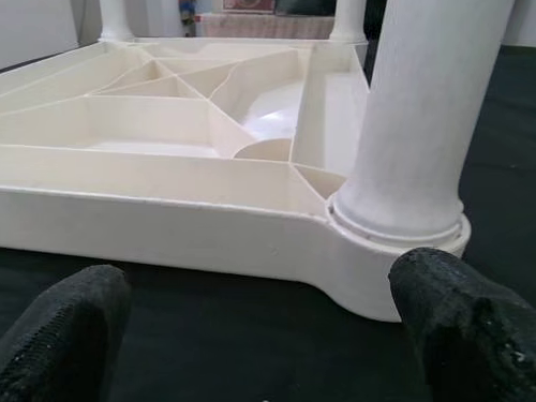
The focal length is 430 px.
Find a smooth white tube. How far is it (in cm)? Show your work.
Pixel: (445, 20)
Edge pixels: (371, 88), (477, 114)
Apparent size = √((477 − 371)² + (114 − 88)²) = 109 px
Physical size ≈ 3.6 cm
Depth = focal length × physical size / apparent size = 430 × 3.6 / 109 = 14.2 cm
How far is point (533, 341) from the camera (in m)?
0.063
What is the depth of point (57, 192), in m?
0.190
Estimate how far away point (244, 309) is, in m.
0.180
